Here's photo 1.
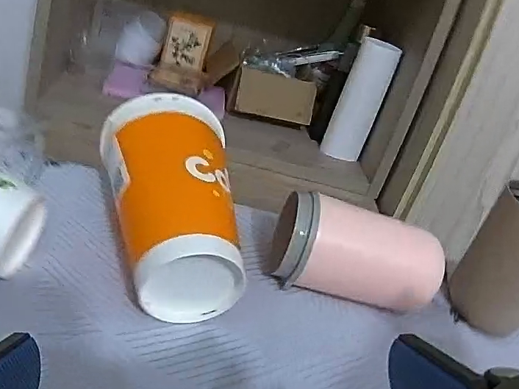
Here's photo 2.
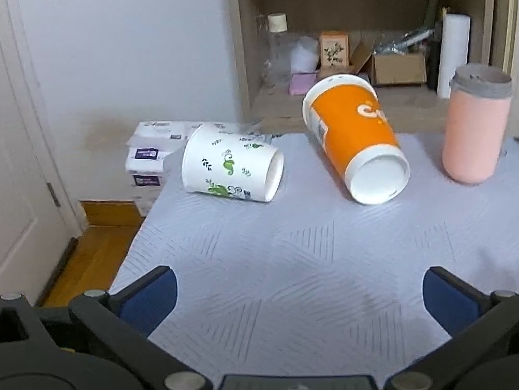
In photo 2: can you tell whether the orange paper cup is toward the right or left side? right
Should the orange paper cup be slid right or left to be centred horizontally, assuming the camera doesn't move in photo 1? right
